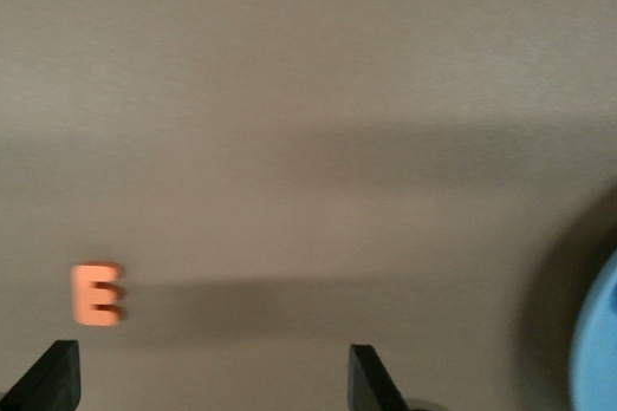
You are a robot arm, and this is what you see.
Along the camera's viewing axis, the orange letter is 0.229 m out.
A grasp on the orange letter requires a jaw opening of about 0.021 m.
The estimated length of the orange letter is 0.032 m.
